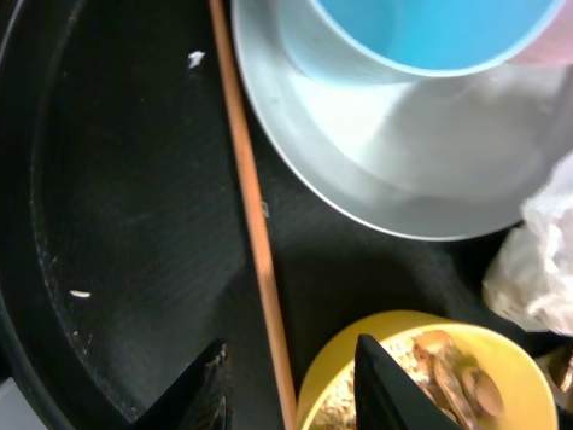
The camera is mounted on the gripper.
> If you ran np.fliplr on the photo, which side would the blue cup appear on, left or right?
Left
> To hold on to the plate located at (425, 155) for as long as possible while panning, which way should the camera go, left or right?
Right
